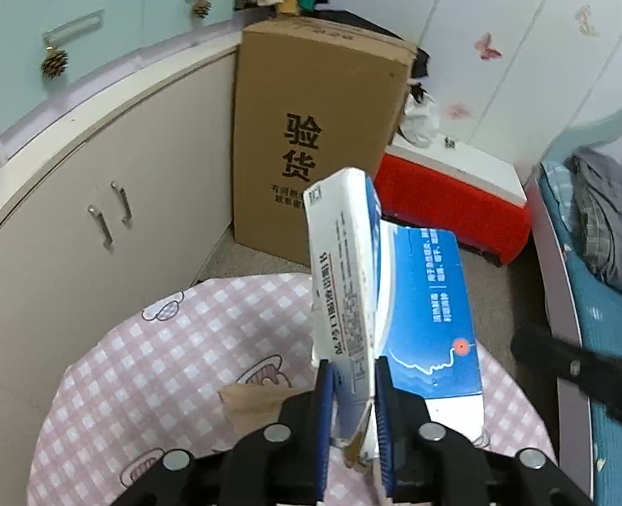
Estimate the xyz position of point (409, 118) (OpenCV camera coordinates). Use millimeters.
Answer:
(382, -554, 1216)

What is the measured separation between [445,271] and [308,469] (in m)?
0.123

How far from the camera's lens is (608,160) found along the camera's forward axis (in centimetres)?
102.4

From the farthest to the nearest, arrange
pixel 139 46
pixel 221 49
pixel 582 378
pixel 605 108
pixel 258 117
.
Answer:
pixel 605 108 > pixel 258 117 > pixel 221 49 > pixel 139 46 > pixel 582 378

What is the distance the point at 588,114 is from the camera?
103.4 centimetres

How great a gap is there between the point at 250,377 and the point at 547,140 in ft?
5.458

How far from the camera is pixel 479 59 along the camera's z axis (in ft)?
3.655

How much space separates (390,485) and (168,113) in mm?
750

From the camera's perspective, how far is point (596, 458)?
1.545 ft

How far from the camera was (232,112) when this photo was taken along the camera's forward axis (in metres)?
0.924

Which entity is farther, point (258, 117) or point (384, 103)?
point (258, 117)

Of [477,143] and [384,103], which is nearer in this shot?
[384,103]

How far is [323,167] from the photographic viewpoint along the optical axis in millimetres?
956

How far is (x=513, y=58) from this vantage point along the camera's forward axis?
3.420ft

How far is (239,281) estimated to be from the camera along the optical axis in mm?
353

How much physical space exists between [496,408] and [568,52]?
59.79 inches

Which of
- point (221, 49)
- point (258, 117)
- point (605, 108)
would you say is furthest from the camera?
point (605, 108)

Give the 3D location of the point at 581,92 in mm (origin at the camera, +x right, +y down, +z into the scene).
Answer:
(1184, -788, 987)

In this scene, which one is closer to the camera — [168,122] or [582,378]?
[582,378]

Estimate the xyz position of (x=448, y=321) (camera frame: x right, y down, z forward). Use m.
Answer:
(0.064, 0.032, 0.143)

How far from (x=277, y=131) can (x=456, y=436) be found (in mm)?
935

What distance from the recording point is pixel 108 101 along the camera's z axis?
1.592 feet

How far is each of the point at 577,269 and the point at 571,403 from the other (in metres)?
0.507
